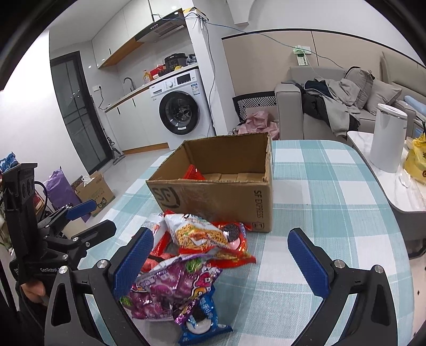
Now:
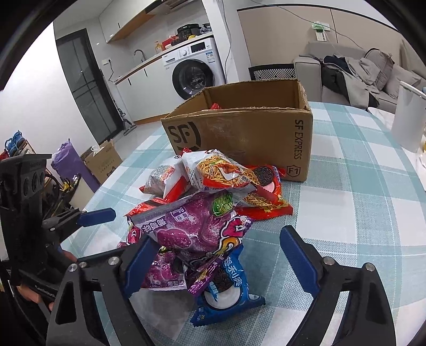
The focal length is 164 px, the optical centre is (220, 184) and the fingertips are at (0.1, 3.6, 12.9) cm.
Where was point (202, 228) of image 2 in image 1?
[179, 283]
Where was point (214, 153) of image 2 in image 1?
[189, 219]
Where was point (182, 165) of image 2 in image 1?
[165, 223]
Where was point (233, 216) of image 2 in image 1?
[203, 271]
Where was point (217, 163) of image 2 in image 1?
[190, 233]
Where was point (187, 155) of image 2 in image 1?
[169, 217]
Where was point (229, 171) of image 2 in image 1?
[199, 238]
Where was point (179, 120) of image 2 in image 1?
[160, 185]
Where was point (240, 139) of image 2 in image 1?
[212, 203]
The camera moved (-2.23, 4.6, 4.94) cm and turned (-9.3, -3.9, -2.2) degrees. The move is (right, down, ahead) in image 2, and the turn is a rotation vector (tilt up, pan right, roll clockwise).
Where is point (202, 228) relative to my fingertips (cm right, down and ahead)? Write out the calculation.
In image 1: (179, 283)
Lens distortion: too large to triangulate
Estimated depth ≈ 11.3 cm
Right of the camera ≈ -1.3 cm
Down from the camera ≈ 3.2 cm
From the fingertips = (right, down, depth) - fingertips = (-1.3, 3.2, 11.3) - (0.1, 3.6, 12.9) = (-1.4, -0.4, -1.6) cm
Would the fingertips close on that exact spot? yes
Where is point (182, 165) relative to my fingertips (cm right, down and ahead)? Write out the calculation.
In image 1: (165, 223)
Lens distortion: too large to triangulate
Estimated depth ≈ 22.1 cm
Right of the camera ≈ -5.3 cm
Down from the camera ≈ -2.6 cm
From the fingertips = (right, down, depth) - fingertips = (-5.3, -2.6, 22.1) - (0.1, 3.6, 12.9) = (-5.4, -6.2, 9.2) cm
Would the fingertips close on that exact spot? no
